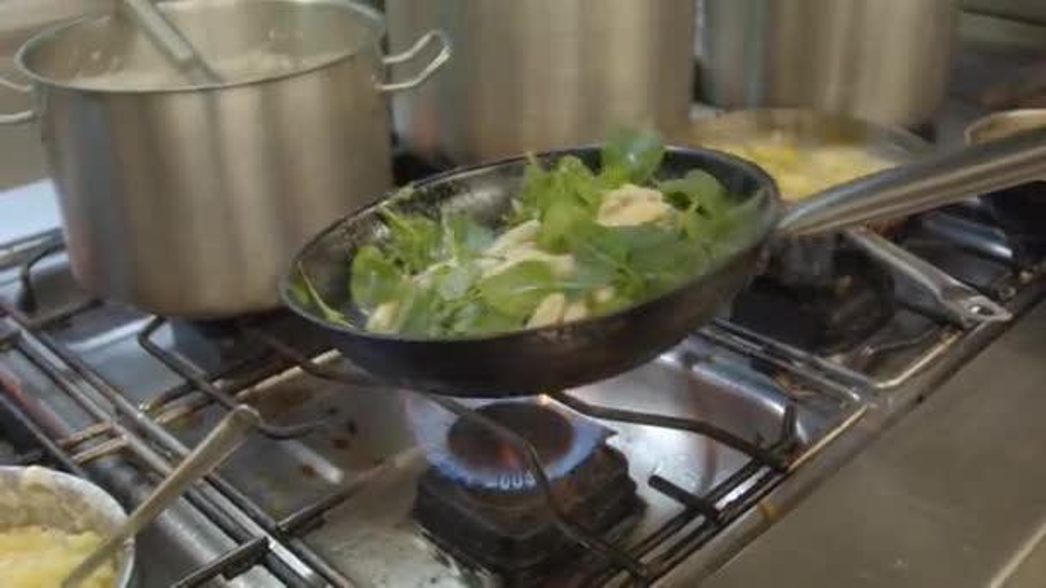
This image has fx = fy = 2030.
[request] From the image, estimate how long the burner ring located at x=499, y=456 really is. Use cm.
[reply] around 9.8 cm
